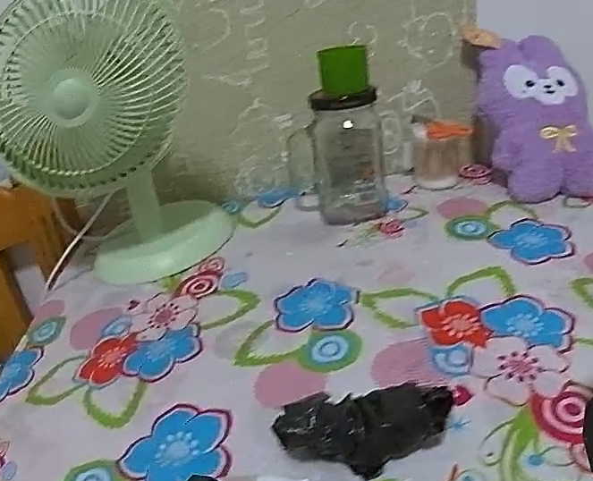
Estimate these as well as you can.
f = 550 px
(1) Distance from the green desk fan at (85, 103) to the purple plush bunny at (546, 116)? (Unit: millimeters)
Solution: The distance is about 475 mm.
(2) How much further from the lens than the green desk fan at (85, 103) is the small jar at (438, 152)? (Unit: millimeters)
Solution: The small jar at (438, 152) is 177 mm farther back.
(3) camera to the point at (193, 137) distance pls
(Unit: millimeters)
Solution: About 705 mm from the camera.
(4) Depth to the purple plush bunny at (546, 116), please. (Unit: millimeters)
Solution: Estimated at 564 mm.
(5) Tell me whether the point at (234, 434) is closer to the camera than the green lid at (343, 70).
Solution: Yes
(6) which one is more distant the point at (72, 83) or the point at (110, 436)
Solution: the point at (72, 83)
